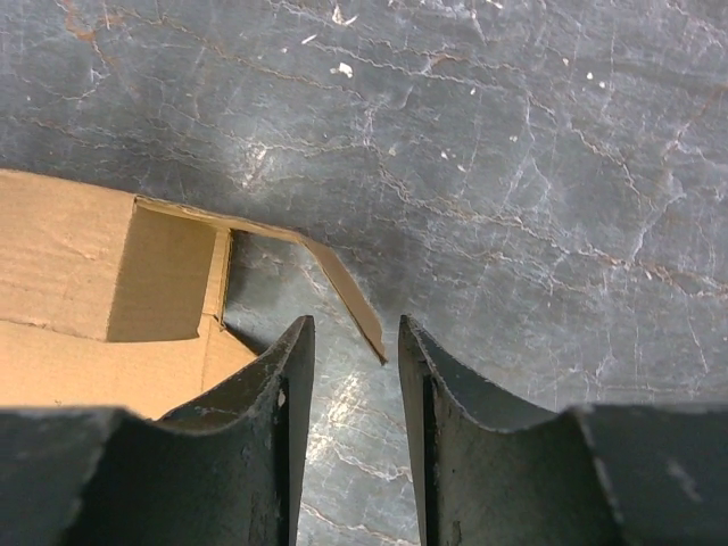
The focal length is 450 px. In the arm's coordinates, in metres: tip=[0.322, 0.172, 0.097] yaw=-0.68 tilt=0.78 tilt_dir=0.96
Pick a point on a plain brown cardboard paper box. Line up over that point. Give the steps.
Plain brown cardboard paper box: pixel (115, 275)
Going straight down, the gripper lands at: (367, 291)
Error right in the picture: about -0.077 m
Error up in the picture: about 0.019 m
Picture right, in the arm's axes = (cos(yaw), sin(yaw)) = (cos(-0.68), sin(-0.68)) = (0.778, -0.629)
Picture up, in the arm's axes = (-sin(yaw), cos(yaw)) = (0.629, 0.778)
Move = error right * picture right + error up * picture up = -0.077 * (0.778, -0.629) + 0.019 * (0.629, 0.778) = (-0.048, 0.063) m
Goal = tip + move = (0.322, 0.172) + (-0.048, 0.063) = (0.274, 0.235) m
Distance to move = sqrt((-0.048)^2 + 0.063^2) = 0.079 m
Lined up before the move (within 0.02 m)? 0.079 >= 0.02, so no
